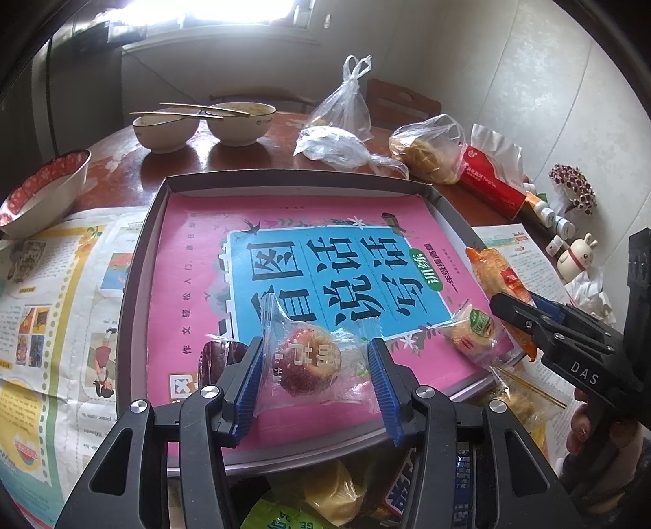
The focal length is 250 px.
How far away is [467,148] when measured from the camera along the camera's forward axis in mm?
398

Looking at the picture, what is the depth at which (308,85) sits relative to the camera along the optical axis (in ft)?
3.07

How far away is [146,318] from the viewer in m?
0.13

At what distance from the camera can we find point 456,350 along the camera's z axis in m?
0.17

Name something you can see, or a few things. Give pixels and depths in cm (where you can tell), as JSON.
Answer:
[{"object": "grey tray", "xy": [138, 261], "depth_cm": 13.1}, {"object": "clear-wrapped red pastry", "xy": [307, 362]}, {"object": "orange packet", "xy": [494, 273], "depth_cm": 16.4}, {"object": "red-rimmed bowl", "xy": [45, 191]}, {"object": "wrapped pastry", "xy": [472, 328], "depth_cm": 15.3}]

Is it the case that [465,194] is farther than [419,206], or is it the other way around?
[465,194]

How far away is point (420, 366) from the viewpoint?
0.15 m

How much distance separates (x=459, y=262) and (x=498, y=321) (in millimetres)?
90

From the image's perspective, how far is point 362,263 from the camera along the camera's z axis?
20.3 cm

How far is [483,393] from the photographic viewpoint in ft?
0.40

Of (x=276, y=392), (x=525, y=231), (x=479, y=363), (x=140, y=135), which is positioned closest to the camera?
(x=276, y=392)

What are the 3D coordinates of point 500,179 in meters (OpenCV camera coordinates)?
(0.364, -0.202, 0.383)

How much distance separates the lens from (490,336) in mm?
149

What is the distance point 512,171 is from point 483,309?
1.265 ft

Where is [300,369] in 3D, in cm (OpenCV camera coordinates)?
(-0.8, 3.9, 10.3)

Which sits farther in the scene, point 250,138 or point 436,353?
point 250,138

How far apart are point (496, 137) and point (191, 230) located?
55.8 cm

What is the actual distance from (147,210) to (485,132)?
58.8 cm
